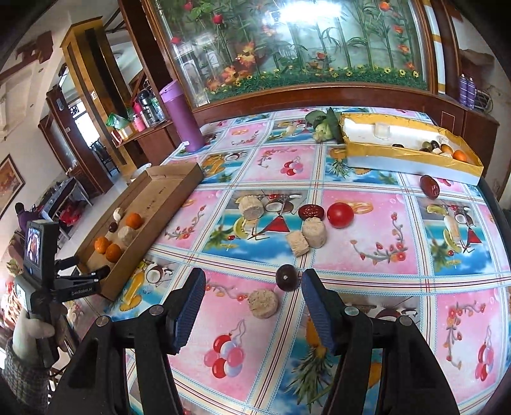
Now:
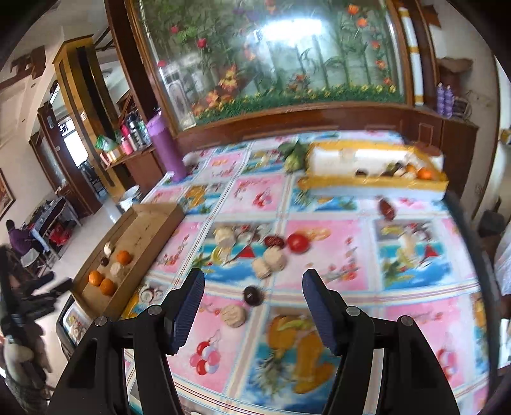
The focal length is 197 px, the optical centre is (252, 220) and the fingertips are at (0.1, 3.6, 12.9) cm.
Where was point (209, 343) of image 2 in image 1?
[231, 338]
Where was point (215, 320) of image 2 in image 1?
[238, 308]
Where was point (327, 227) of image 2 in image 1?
[368, 200]
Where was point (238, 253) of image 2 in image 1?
[266, 226]
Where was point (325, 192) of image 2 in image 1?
[361, 163]
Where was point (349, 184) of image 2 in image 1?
[388, 156]
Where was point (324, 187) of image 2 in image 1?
[362, 157]
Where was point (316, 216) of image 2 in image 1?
[356, 188]
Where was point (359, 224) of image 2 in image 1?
[402, 200]
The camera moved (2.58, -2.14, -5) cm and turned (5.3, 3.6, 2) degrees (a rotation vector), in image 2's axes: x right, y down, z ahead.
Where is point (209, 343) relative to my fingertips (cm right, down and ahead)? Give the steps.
Match in image 1: (231, 338)
Lens distortion: too large to triangulate
Depth ~ 20.4 cm
Right of the camera ~ -5.2 cm
Down from the camera ~ 15.3 cm
From the fingertips = (right, down, depth) - fingertips = (-5.2, 15.3, 20.4) - (0.1, 3.6, 12.9) = (-5.3, 11.7, 7.5) cm
If I closed now, would that point be between the fingertips? no
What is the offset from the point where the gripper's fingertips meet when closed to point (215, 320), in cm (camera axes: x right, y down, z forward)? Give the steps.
Match in image 1: (238, 308)
Lens distortion: too large to triangulate
Depth ~ 22.7 cm
Right of the camera ~ -4.8 cm
Down from the camera ~ 13.0 cm
From the fingertips = (right, down, depth) - fingertips = (-4.8, 13.0, 22.7) - (0.1, 3.6, 12.9) = (-4.9, 9.4, 9.8) cm
If I closed now, would that point be between the fingertips? no
